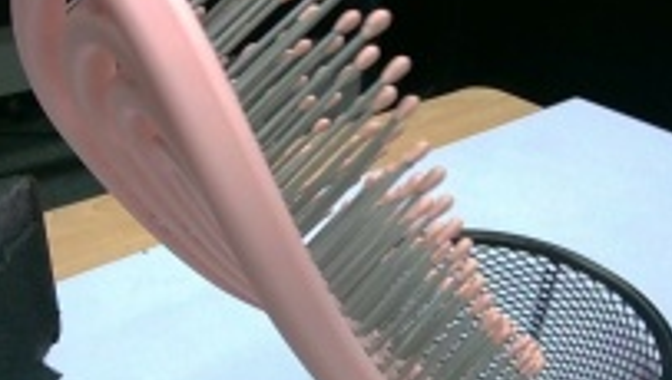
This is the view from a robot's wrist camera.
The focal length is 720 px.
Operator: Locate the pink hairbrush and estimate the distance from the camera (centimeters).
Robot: 206,140, 7 cm
